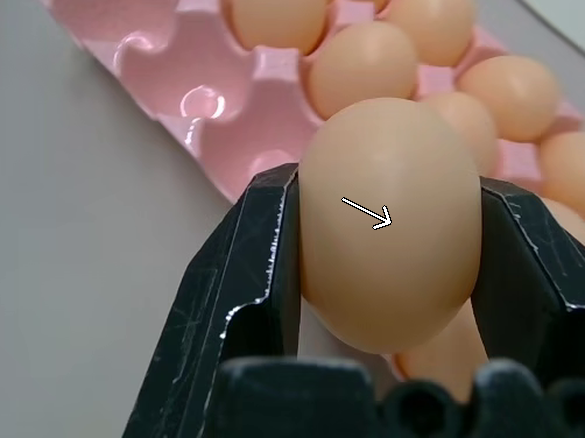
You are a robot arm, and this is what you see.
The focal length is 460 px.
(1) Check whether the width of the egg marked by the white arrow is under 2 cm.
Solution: No
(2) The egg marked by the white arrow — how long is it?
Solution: 5.0 cm
